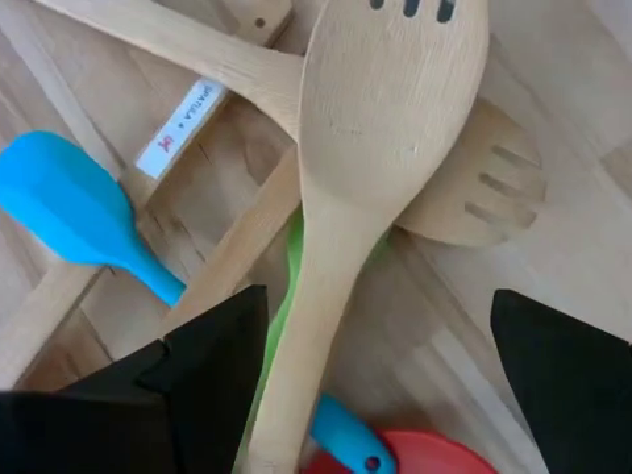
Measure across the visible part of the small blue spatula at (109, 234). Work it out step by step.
True span ≈ 9.0 cm
Opposite edges: (6, 149), (180, 294)
Span in pixels = √((180 - 6)² + (294 - 149)²) = 226 px
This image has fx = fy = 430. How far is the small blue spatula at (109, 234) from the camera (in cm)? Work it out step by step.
Distance = focal length · true span / span in pixels = 430 · 9.0 / 226 = 17.1 cm
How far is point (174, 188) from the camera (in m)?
0.193
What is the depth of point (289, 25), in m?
0.191
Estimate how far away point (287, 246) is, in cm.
18.0
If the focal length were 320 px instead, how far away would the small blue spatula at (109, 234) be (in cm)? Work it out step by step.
Distance = focal length · true span / span in pixels = 320 · 9.0 / 226 = 12.7 cm
